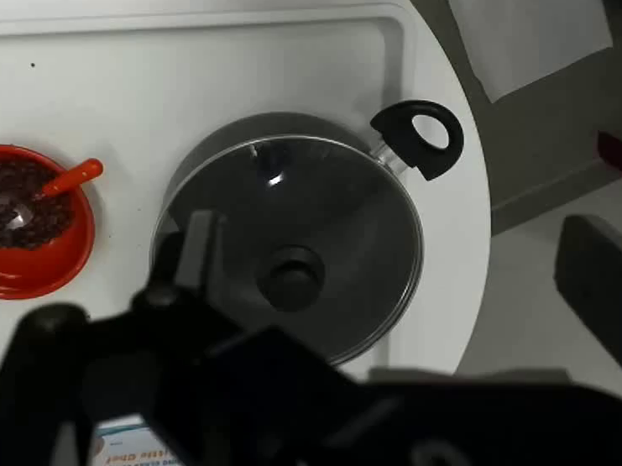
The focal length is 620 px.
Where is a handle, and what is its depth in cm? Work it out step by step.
Pixel: (432, 158)
Opposite edges: (394, 104), (453, 163)
Apparent span = sqrt((453 - 394)^2 + (163 - 104)^2) = 83 px
Actual span ≈ 7.6 cm
Distance from the camera = focal length * actual span / apparent span = 620 * 7.6 / 83 = 56.8 cm
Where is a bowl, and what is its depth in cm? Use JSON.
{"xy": [14, 274], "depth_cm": 63.2}
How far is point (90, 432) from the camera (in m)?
0.113
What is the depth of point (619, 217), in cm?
141.2
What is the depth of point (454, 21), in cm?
145.2
